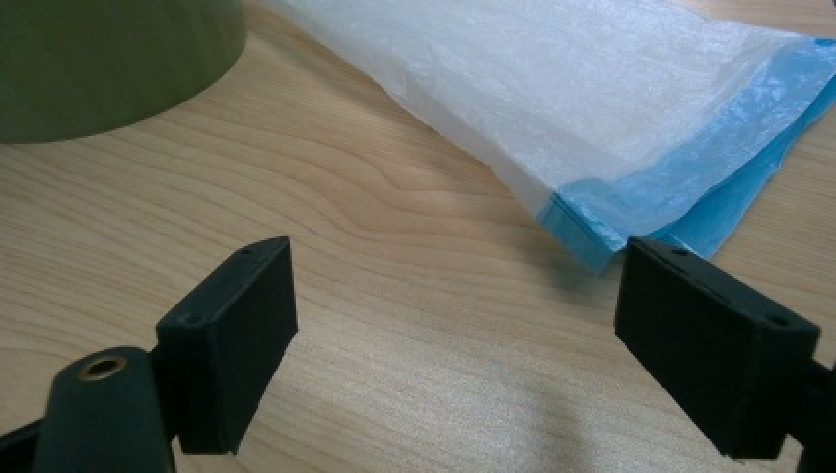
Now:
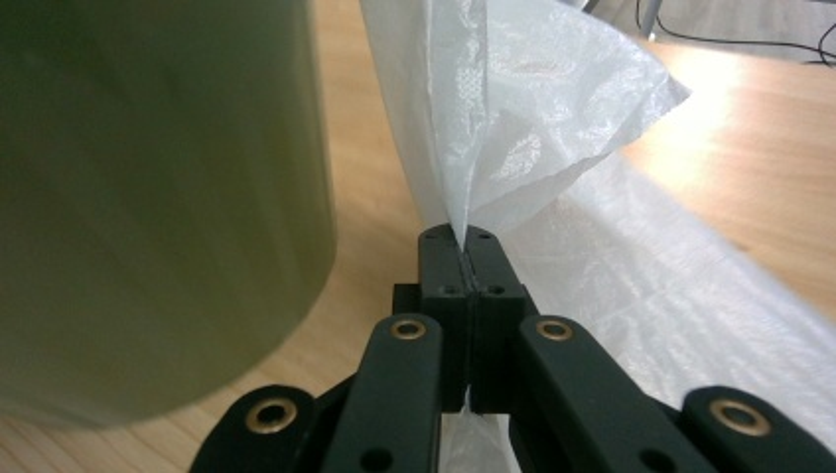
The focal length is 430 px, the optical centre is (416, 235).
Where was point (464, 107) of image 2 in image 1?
out of view
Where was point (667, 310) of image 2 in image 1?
[494, 62]
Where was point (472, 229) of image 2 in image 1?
out of view
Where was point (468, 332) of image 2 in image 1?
out of view
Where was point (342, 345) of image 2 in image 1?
[244, 91]
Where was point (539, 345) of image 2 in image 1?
on the gripper
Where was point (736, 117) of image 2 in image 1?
out of view
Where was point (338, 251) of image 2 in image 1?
[246, 45]
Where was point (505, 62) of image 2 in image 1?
out of view
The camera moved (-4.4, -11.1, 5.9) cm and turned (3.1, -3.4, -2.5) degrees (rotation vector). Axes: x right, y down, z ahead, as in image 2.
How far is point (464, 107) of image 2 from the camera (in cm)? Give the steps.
Same point in image 1: out of view, so can't triangulate
Depth ≈ 12.1 cm
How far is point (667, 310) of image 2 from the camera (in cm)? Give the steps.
Same point in image 1: (494, 62)
Lens distortion: small
With the camera's turn undone = (494, 62) rotated by (-3.1, 3.4, 2.5) degrees = (526, 90)
Parallax in y = 90 - 310 = -220 px
Pixels from centre = 90 - 235 = -145 px
Depth = (focal length × move down - pixels from centre × move ahead) / parallax = (430 × (-11.1) - (-145) × 5.9) / (-220) = (-4773 - (-855.5)) / (-220) = -3917.5 / (-220) = 17.8 cm
